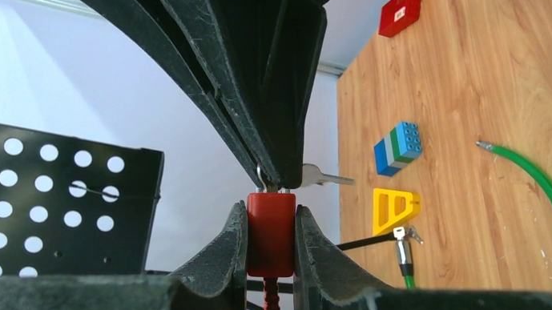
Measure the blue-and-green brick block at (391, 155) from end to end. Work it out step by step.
Physical size: about 10.8 cm
Edge pixels: (376, 170), (417, 131)
Size in the image = sqrt((417 - 376)^2 + (170 - 131)^2) = 57 px
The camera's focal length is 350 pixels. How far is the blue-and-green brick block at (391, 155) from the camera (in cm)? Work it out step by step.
Depth = focal length * physical size / size in the image = 350 * 10.8 / 57 = 66.3 cm
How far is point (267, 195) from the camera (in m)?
0.126
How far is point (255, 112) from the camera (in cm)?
12.4
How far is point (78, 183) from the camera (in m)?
0.475
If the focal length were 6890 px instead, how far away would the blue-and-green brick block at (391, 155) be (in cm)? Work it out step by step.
Depth = focal length * physical size / size in the image = 6890 * 10.8 / 57 = 1305.5 cm
